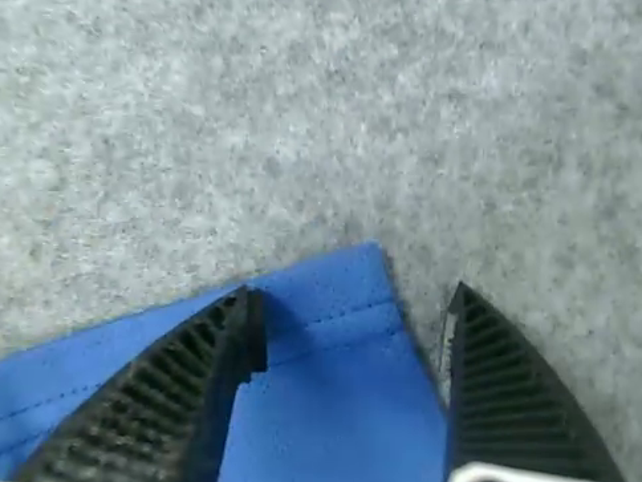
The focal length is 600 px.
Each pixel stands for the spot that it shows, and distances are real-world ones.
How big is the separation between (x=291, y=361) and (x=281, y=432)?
0.017 metres

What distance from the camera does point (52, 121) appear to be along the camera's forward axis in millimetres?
136

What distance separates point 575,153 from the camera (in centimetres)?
12.3

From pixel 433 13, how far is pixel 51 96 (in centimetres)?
8.6

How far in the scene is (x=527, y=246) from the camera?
0.412ft

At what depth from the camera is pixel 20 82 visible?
5.36 inches

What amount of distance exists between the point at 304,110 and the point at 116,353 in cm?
6.8

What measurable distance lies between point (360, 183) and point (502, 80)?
0.116ft

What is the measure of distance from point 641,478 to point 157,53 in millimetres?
134

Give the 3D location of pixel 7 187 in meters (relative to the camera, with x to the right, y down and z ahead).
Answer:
(-0.073, -0.012, 0.139)

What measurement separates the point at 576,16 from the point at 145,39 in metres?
0.090

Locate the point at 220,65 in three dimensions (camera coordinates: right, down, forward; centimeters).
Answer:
(-2.2, -3.8, 12.9)

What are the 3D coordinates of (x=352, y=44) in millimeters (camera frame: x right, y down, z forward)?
(7, -41, 125)

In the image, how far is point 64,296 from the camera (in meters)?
0.139

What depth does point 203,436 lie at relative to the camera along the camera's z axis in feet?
0.321

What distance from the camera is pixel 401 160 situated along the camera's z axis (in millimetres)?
127

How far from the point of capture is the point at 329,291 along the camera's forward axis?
4.92 inches

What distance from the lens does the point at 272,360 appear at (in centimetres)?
12.5
